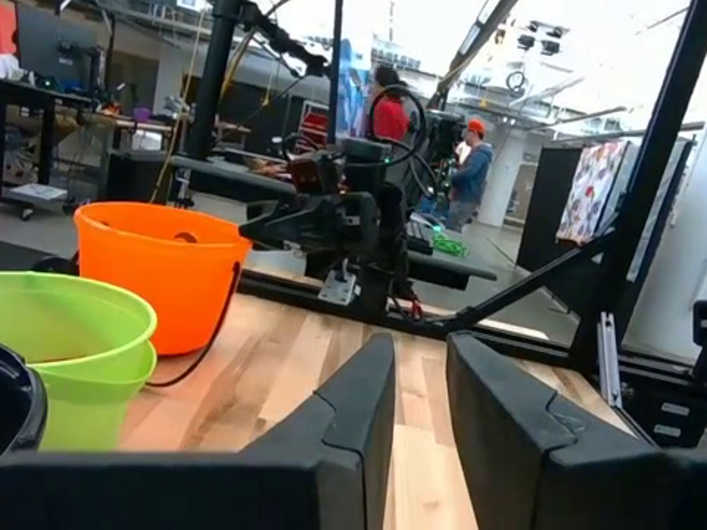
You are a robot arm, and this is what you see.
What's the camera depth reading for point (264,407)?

The depth is 47.0 centimetres.

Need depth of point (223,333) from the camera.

Maybe 61.1 centimetres.

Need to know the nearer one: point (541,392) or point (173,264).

That's point (541,392).

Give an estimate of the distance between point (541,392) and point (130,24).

Close to 593.1 centimetres.

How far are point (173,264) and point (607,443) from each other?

Roughly 45.9 centimetres in a straight line.

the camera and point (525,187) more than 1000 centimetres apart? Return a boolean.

false

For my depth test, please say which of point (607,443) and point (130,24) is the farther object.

Point (130,24).

